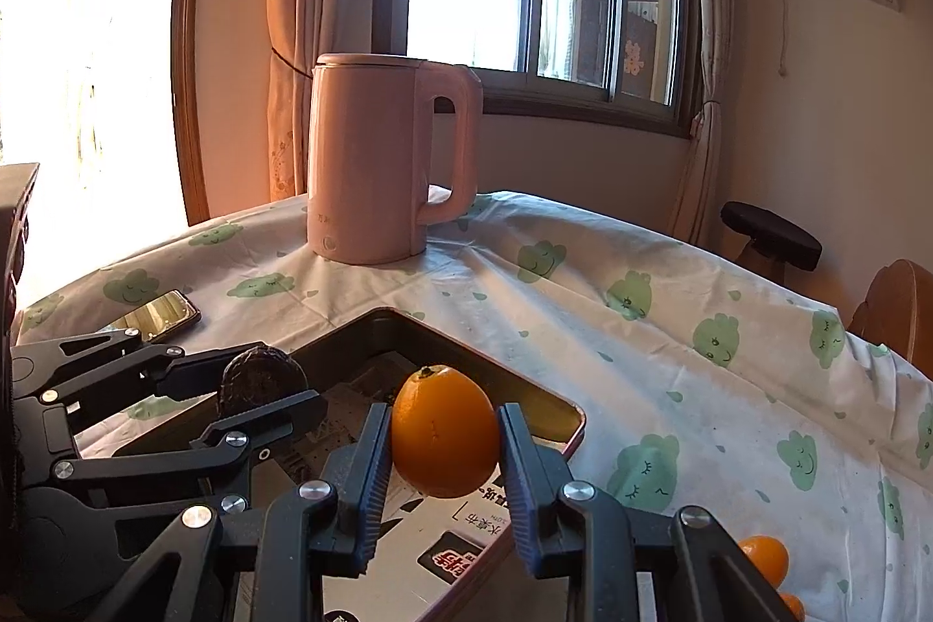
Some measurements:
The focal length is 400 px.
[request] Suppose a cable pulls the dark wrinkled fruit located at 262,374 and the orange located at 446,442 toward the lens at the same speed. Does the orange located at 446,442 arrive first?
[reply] yes
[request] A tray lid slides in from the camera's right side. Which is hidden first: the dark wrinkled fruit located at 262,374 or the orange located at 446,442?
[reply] the orange
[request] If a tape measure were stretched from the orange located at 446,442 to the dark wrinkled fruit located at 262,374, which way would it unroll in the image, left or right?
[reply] left
